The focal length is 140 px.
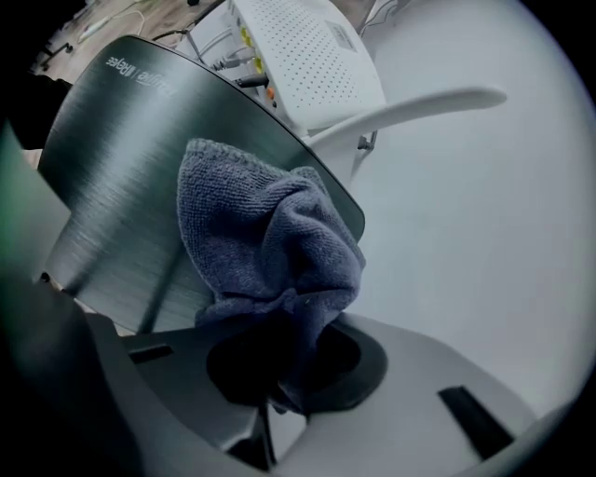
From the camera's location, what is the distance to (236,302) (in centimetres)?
8.1

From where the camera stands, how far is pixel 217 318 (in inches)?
2.95

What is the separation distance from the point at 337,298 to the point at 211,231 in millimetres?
82

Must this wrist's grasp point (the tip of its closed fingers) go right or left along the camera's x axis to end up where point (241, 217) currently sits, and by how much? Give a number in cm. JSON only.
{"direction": "left", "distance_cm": 2.5}

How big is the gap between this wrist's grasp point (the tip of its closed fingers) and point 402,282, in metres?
0.101

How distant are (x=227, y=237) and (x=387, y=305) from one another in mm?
147

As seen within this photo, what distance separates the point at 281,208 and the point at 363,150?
0.659 feet

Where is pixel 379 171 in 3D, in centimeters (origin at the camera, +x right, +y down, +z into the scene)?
(10.0, -8.4, 15.7)

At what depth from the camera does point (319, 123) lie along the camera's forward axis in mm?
83

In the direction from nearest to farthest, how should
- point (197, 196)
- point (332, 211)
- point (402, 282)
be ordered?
point (197, 196)
point (332, 211)
point (402, 282)

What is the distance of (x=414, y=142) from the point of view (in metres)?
0.115

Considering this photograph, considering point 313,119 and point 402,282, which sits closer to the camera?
point 313,119

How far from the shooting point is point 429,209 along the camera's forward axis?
0.326 feet

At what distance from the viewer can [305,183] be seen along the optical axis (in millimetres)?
78

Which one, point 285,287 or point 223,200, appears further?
point 285,287

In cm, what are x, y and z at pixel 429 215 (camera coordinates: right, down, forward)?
(11.5, -2.0, 9.9)

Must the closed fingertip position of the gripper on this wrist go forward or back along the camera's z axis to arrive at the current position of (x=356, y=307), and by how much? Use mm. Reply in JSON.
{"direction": "forward", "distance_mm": 40}

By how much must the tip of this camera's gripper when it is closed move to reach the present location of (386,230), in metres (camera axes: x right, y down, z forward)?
(0.099, -0.061, 0.031)

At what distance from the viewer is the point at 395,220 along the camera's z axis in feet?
0.426

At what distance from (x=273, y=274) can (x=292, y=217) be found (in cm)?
3.9

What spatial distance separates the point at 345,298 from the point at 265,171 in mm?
87

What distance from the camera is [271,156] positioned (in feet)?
0.244

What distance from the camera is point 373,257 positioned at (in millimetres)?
144

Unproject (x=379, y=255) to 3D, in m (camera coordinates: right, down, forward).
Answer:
(0.084, 0.019, 0.139)

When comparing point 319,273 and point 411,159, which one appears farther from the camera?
point 411,159

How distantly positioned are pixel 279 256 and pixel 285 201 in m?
0.032

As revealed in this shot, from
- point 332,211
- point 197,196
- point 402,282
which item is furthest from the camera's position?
point 402,282
